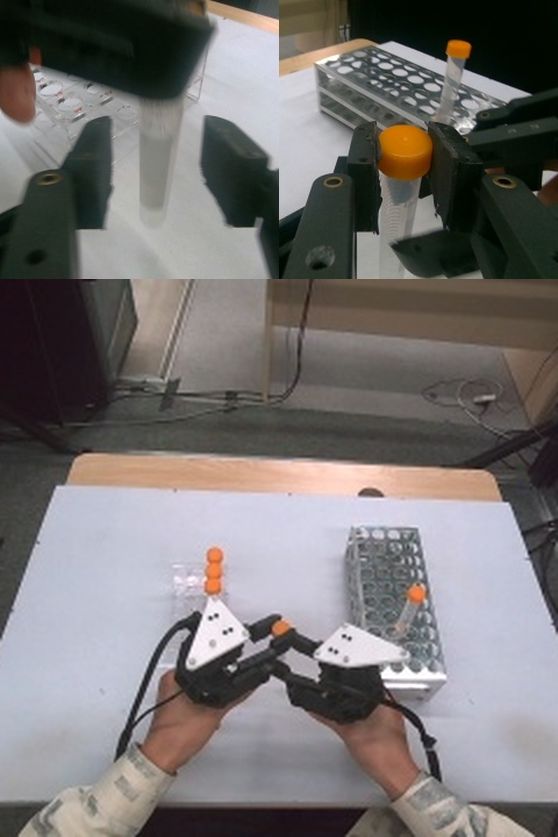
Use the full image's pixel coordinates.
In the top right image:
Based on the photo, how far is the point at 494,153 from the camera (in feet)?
0.462

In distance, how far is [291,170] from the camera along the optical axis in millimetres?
251

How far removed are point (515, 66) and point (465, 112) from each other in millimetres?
807

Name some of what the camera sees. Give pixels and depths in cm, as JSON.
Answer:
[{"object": "orange-capped tube", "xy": [404, 169], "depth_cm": 9.5}]

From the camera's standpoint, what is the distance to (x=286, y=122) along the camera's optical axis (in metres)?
0.308

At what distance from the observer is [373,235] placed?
0.217 metres

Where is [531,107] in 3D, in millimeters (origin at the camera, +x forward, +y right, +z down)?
(135, 55, -16)

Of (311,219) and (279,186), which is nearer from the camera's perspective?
(311,219)

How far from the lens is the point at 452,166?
81mm

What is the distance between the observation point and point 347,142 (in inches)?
11.81

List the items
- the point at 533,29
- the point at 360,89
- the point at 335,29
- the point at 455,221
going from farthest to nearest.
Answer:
the point at 335,29 > the point at 533,29 > the point at 360,89 > the point at 455,221

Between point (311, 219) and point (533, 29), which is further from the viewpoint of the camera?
point (533, 29)

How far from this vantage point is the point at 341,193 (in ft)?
0.210

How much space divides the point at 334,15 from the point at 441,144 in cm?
174.6

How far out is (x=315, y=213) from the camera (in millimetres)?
56

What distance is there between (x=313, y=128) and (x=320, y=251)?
289 mm

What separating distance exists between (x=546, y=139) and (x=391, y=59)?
0.792ft

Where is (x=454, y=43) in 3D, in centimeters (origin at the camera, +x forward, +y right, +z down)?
(24.6, 3.2, -9.1)
